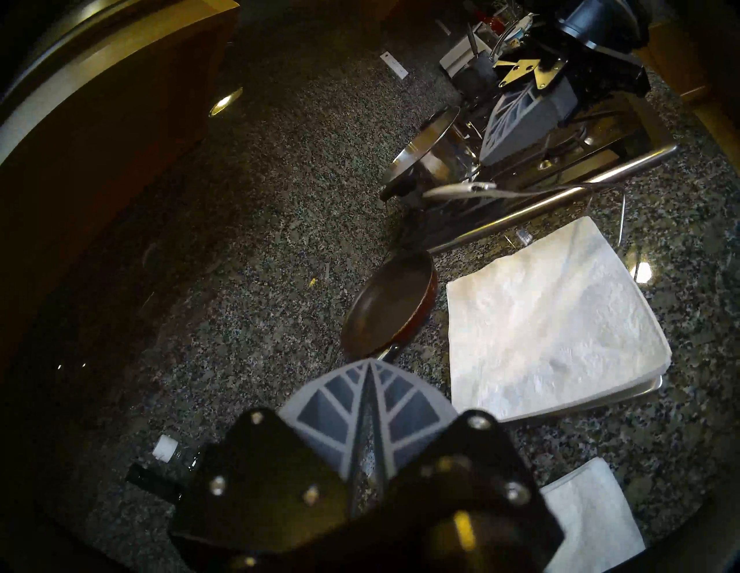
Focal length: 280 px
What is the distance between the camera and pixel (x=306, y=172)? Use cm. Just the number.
60.6
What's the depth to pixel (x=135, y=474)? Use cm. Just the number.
28.8
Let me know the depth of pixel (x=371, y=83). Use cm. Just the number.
81.0
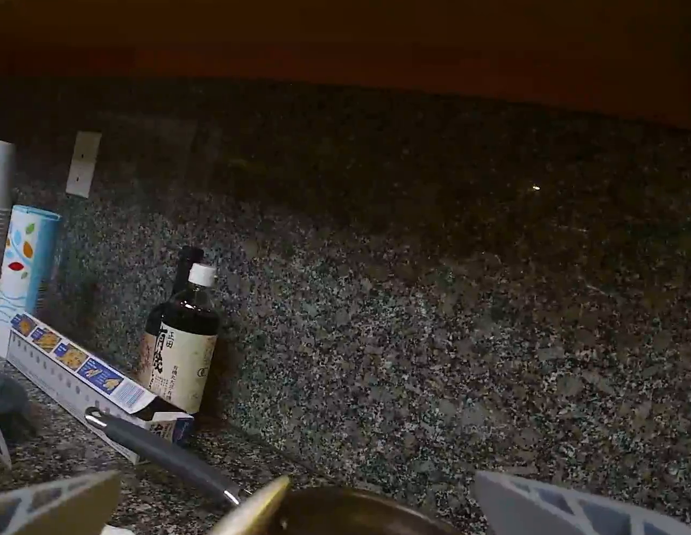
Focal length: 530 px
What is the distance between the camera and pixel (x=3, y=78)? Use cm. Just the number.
106.3
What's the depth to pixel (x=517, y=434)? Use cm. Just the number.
50.6
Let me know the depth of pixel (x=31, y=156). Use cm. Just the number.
96.8
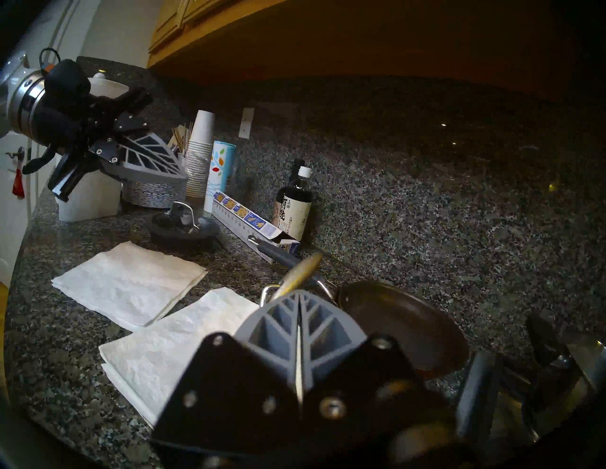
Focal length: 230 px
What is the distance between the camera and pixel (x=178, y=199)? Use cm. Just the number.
62.9
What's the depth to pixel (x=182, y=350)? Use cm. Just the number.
18.5
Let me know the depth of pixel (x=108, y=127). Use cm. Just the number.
18.7
